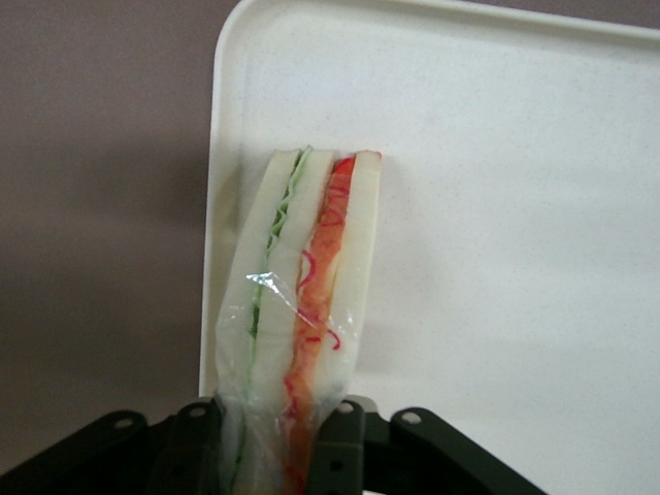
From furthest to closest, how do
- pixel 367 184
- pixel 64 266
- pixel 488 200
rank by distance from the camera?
pixel 64 266 → pixel 488 200 → pixel 367 184

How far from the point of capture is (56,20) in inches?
6.80

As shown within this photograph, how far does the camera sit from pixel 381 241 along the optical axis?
0.631 feet

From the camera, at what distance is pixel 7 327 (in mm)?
217

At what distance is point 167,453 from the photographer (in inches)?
3.58

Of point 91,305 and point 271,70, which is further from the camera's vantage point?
point 91,305

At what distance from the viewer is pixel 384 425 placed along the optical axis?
0.369 feet

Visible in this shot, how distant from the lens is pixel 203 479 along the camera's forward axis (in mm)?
86

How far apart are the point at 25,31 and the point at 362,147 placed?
6.12 inches

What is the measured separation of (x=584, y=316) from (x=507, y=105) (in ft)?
0.364

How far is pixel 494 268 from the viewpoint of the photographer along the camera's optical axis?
7.64 inches

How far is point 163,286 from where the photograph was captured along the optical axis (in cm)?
20.6

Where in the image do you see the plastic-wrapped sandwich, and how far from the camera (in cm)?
(304,299), 12.3 cm

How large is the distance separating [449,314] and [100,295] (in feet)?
0.594

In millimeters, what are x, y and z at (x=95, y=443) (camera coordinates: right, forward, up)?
(-60, 100, -48)

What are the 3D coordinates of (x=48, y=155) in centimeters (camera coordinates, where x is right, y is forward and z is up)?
(-13.5, 18.9, 4.7)

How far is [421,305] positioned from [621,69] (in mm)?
134

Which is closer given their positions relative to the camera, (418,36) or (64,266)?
(418,36)
